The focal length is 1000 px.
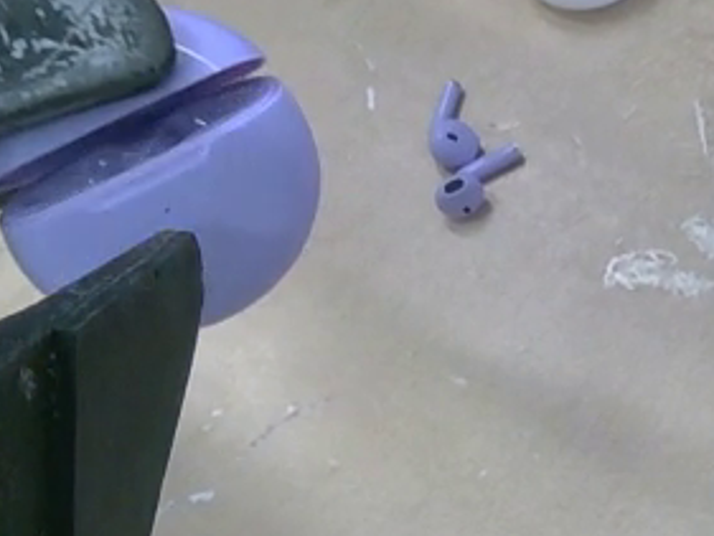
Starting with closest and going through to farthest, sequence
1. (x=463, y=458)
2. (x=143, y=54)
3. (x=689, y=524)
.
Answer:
(x=143, y=54)
(x=689, y=524)
(x=463, y=458)

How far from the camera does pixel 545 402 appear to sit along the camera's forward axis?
293 millimetres

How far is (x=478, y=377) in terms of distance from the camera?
302mm

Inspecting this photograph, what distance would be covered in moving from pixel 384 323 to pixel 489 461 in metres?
0.05

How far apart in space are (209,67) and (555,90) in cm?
19.8

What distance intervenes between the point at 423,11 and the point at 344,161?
0.208 ft

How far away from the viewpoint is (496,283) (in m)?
0.31

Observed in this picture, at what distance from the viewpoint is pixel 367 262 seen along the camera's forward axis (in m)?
0.33

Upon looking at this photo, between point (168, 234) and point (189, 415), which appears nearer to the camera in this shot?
point (168, 234)

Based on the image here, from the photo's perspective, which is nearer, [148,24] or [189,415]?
[148,24]

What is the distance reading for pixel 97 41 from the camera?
0.14m

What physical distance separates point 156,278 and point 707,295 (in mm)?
199

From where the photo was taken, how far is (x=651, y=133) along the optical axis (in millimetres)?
309

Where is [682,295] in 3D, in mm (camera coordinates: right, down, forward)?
(96, 9, 289)

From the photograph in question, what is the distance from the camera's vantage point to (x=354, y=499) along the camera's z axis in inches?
11.94

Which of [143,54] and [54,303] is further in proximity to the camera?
[143,54]

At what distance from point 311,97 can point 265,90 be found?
202 millimetres

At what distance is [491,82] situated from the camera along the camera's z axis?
13.18 inches

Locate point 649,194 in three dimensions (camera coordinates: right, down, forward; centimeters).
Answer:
(9.1, -2.3, 30.3)

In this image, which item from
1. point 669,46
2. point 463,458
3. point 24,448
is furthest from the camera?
point 669,46

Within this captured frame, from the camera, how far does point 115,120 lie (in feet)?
0.49

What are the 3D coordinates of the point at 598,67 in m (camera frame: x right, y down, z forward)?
(0.081, -0.067, 0.324)

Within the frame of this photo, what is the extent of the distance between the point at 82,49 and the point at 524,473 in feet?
0.63
